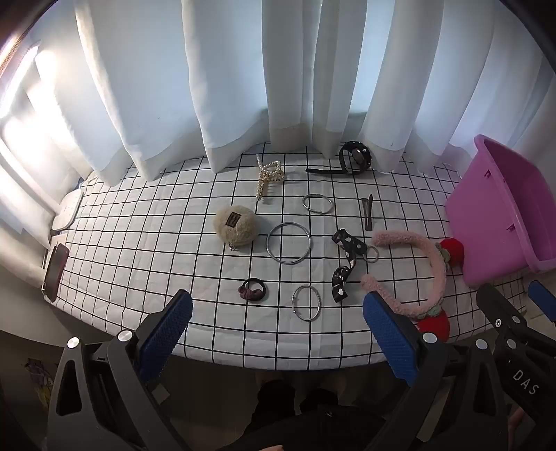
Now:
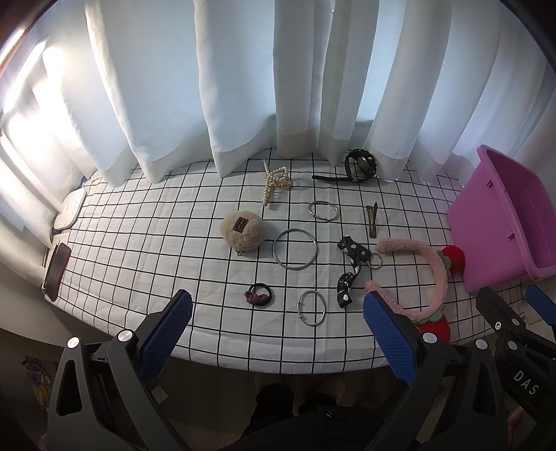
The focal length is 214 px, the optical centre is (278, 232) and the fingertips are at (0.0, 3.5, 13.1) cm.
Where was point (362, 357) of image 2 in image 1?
[359, 353]
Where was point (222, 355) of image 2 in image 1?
[217, 351]
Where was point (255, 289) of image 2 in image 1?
[249, 284]
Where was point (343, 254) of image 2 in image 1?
[338, 247]
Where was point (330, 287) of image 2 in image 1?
[325, 281]
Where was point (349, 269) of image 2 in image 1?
[344, 262]
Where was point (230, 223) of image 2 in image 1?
[222, 218]
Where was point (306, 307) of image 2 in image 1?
[300, 302]
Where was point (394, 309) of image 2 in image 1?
[393, 307]
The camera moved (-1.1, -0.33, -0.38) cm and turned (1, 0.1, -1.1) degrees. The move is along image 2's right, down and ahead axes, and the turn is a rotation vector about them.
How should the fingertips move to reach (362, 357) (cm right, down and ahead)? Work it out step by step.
Same point in image 1: (359, 353)
Lens distortion: too large to triangulate
Estimated depth ~ 26.0 cm
Right of the camera ~ 12.5 cm
Down from the camera ~ 18.7 cm
From the fingertips = (right, down, depth) - fingertips = (12.5, 18.7, 26.0) - (0.0, 3.5, 13.1) = (12.5, 15.2, 12.9) cm
Is that point where the fingertips would close? no
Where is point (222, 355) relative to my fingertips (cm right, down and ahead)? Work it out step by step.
Same point in image 1: (217, 351)
Lens distortion: too large to triangulate
Estimated depth ~ 27.0 cm
Right of the camera ~ -8.2 cm
Down from the camera ~ 18.2 cm
From the fingertips = (right, down, depth) - fingertips = (-8.2, 18.2, 27.0) - (0.0, 3.5, 13.1) = (-8.2, 14.7, 13.9) cm
Is that point where the fingertips would close? no
